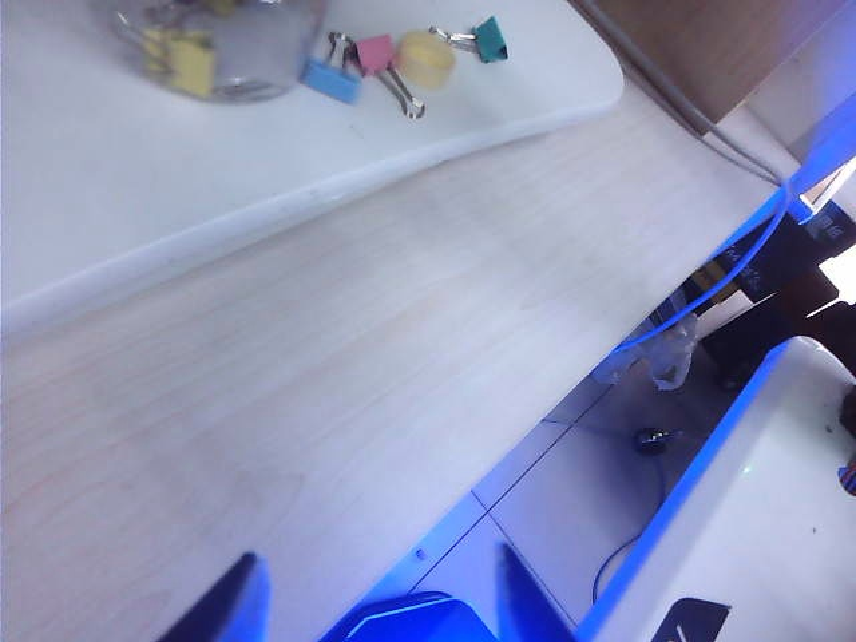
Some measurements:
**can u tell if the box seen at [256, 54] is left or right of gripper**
Looks like left.

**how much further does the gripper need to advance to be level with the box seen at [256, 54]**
Close to 0.260 m.

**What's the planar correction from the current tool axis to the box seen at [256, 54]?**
Move the gripper 0.083 m to the left and 0.049 m up.

